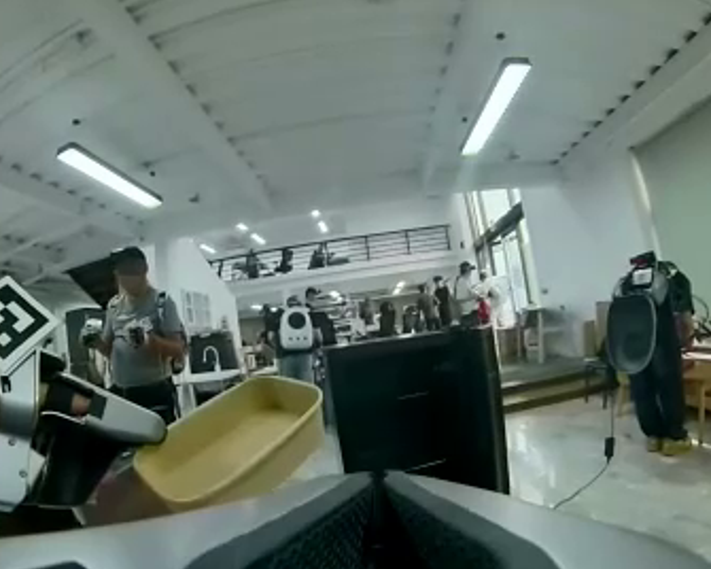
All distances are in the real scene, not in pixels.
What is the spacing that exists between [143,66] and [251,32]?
28.61 inches

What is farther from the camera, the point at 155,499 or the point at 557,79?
the point at 557,79

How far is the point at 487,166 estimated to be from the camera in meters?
3.840

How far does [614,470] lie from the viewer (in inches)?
55.89

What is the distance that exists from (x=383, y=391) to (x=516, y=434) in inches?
90.44

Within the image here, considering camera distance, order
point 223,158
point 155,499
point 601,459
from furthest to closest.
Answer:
1. point 223,158
2. point 601,459
3. point 155,499

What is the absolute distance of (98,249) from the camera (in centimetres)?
407.3

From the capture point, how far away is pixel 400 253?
479.9 cm

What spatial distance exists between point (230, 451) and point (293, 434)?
0.282 feet

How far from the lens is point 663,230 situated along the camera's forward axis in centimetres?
240.8

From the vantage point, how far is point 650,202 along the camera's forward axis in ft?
8.293

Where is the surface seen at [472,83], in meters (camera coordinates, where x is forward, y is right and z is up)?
(2.325, 0.921, 1.656)

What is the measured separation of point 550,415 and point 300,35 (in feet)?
12.341

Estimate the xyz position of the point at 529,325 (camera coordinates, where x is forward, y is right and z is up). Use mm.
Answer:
(4123, 2457, -555)

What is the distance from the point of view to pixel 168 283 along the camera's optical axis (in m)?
3.981

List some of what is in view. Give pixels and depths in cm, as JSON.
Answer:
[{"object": "container", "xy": [228, 440], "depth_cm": 29.5}, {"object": "fridge", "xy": [419, 402], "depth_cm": 87.1}]

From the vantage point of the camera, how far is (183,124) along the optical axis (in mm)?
2326
